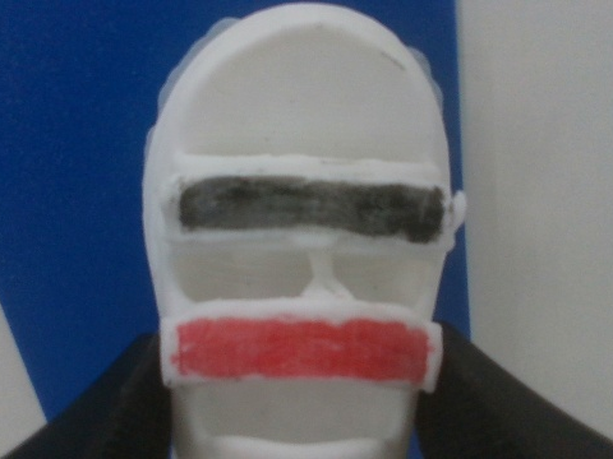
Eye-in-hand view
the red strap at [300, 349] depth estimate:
87 mm
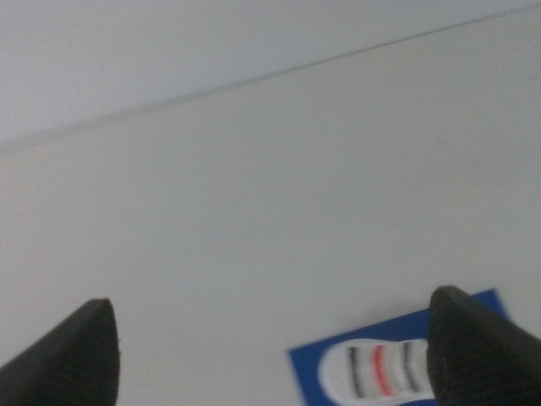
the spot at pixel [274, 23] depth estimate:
538 mm
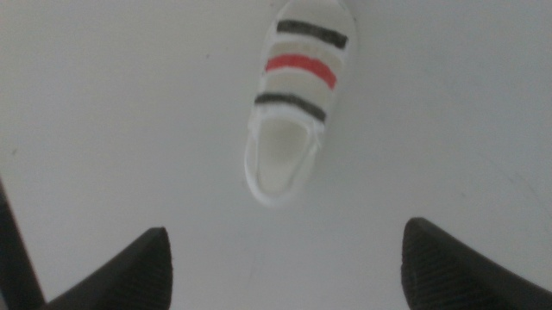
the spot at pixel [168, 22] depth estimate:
261 mm
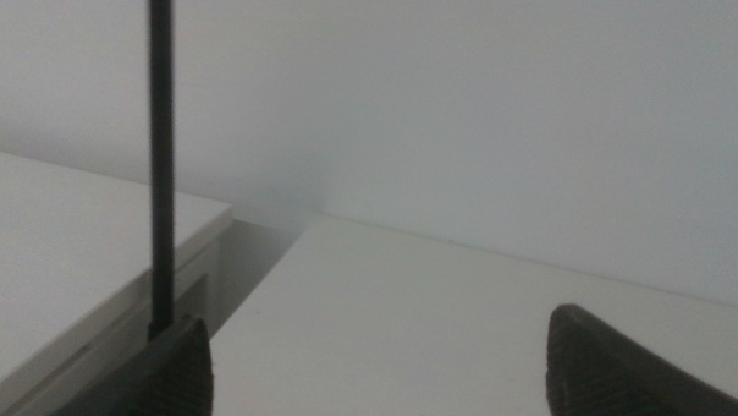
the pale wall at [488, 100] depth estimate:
616 mm
